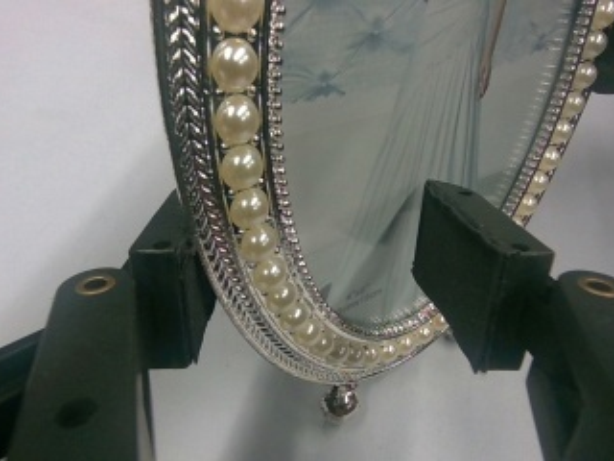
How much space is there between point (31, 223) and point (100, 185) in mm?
30

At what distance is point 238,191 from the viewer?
6.5 centimetres

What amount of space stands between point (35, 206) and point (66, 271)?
0.117ft

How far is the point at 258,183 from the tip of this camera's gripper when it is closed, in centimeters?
4.2

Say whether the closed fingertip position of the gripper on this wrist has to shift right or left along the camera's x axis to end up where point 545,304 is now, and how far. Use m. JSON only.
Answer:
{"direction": "right", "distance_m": 0.041}

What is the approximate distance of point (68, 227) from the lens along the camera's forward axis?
15.7 centimetres

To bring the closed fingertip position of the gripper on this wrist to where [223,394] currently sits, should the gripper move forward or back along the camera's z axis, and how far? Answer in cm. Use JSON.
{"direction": "forward", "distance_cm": 2.2}

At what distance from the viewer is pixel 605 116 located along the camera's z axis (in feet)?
0.924

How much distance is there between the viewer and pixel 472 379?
147mm

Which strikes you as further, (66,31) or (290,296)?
(66,31)

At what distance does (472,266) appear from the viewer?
8.0 centimetres

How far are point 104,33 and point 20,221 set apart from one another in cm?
14.8

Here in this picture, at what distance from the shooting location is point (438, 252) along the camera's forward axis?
0.295ft

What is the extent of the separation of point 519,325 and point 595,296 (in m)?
0.013

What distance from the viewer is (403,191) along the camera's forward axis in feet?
0.338

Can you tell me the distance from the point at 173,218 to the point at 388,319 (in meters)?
0.060

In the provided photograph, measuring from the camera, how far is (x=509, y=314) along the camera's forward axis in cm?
7.6

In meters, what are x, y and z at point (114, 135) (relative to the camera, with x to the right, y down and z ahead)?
(-0.091, -0.045, 0.193)

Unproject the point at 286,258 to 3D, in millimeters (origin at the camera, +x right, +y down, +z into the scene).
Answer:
(-4, 5, 75)

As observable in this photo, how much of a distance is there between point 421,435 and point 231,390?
0.202 feet

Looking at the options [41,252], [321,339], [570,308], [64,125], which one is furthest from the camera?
[64,125]

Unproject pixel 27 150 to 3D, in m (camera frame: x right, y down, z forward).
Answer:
(-0.123, -0.035, 0.178)

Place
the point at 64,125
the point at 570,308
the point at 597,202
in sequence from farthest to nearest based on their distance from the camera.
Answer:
the point at 597,202
the point at 64,125
the point at 570,308

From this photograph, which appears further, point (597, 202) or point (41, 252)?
point (597, 202)

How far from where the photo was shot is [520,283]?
0.075 meters

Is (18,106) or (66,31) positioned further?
(66,31)

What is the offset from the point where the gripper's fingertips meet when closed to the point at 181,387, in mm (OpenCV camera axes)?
(-41, 53, 21)
